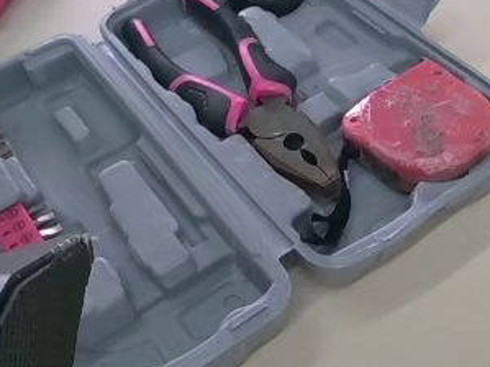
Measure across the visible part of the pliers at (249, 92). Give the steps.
Actual size ≈ 4.6 cm
Edge pixels: (211, 131), (278, 64)
Apparent size = sqrt((278 - 211)^2 + (131 - 64)^2) = 95 px
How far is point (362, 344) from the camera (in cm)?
23.7
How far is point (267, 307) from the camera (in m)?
0.23
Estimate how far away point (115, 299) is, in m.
0.24
